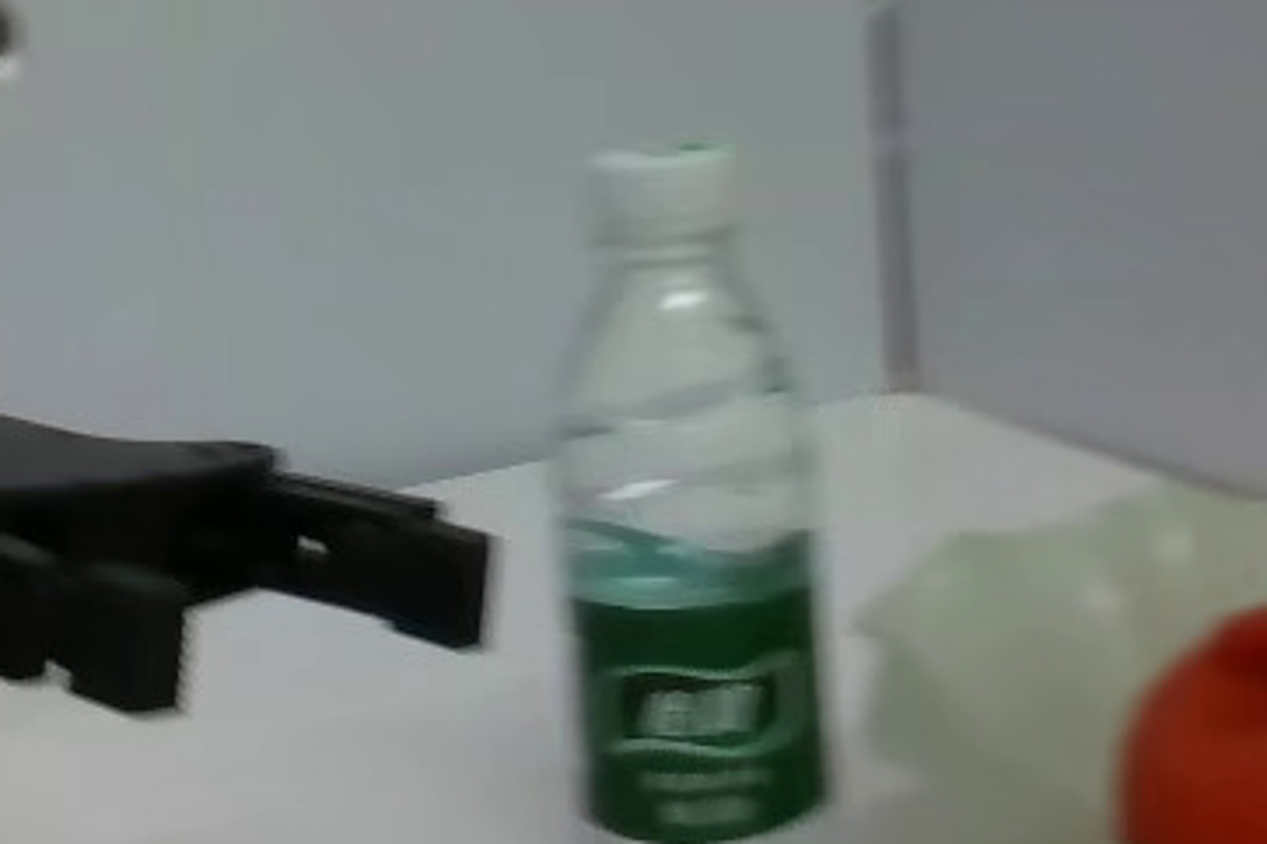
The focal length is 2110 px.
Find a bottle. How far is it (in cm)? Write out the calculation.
Location: (687, 457)
Edges: (569, 560), (813, 547)
Size in the image = √((813 - 569)² + (560 - 547)²) = 244 px
True size ≈ 5.5 cm
Depth = focal length × true size / size in the image = 2110 × 5.5 / 244 = 47.6 cm
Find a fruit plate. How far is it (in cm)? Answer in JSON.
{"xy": [1027, 639], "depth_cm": 54.8}
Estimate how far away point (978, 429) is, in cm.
90.1
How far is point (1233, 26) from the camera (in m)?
0.746
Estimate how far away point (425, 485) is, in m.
0.893
